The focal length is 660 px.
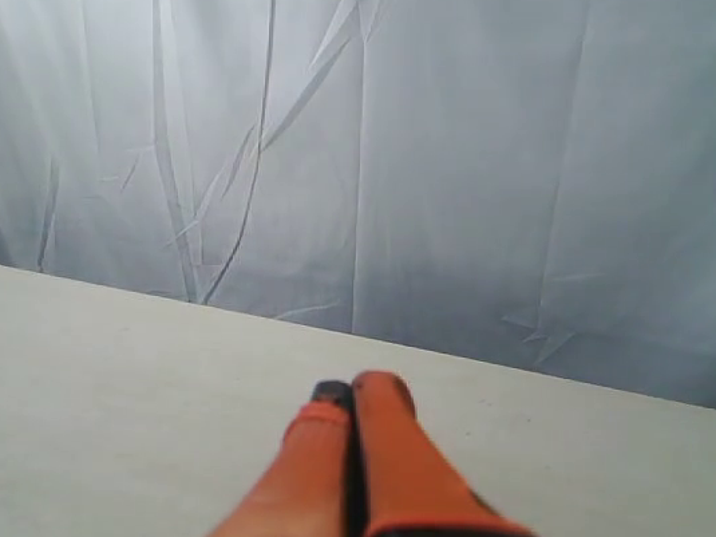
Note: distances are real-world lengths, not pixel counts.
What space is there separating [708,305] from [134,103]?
0.804 metres

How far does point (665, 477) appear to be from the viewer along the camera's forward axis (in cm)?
61.4

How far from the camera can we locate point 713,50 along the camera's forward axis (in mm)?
695

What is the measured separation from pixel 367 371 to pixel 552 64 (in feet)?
1.333

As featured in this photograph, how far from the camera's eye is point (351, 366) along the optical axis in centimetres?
75.7

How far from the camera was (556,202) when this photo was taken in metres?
0.807

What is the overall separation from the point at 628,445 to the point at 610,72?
39.7 centimetres

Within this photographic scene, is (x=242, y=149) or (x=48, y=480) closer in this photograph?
(x=48, y=480)

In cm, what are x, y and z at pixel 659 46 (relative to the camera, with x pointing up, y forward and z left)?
(23.8, 71.1, -32.2)

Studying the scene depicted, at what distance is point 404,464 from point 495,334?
833 millimetres

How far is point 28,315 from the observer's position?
824 mm

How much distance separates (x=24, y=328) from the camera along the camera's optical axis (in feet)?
2.599

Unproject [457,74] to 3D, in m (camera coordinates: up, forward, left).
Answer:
(0.233, 0.789, -0.119)

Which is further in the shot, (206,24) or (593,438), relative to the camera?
(206,24)

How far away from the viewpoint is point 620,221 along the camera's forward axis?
0.789 meters

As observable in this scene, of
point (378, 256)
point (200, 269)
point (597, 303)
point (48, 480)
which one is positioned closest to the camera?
point (48, 480)

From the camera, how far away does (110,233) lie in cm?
105.9

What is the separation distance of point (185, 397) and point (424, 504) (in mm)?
644

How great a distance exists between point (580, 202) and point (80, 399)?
1.966 feet

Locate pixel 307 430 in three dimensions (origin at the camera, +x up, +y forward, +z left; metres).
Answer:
(-0.023, 0.096, 0.007)

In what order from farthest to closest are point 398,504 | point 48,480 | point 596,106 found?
point 596,106, point 48,480, point 398,504

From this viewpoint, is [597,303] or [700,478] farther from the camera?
[597,303]

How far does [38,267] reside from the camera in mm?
1134
